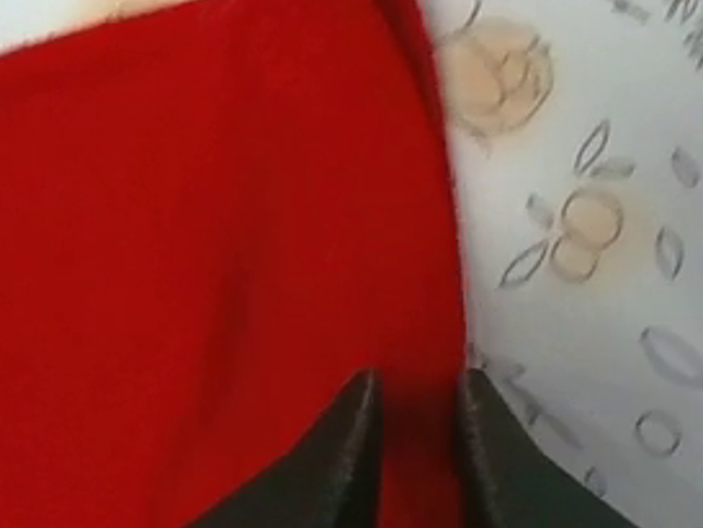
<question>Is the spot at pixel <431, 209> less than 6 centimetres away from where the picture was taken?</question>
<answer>Nope</answer>
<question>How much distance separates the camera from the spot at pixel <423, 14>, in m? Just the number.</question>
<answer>0.152</answer>
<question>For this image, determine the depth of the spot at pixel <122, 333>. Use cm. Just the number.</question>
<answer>17.1</answer>
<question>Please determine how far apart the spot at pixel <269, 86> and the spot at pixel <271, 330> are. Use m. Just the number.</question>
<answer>0.038</answer>
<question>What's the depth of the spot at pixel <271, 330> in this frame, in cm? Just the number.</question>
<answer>16.1</answer>
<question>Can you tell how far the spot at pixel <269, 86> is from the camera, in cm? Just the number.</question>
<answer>15.8</answer>
